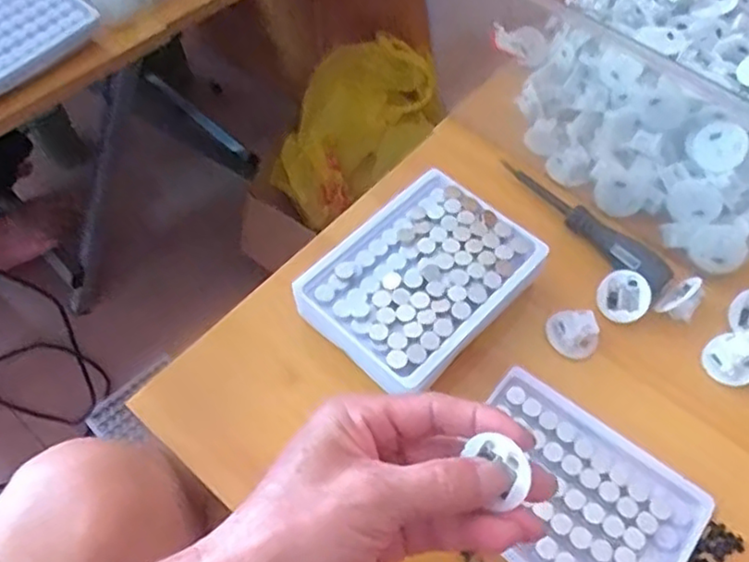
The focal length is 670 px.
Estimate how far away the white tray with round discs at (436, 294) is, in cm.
41.4
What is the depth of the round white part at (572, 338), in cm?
41.6
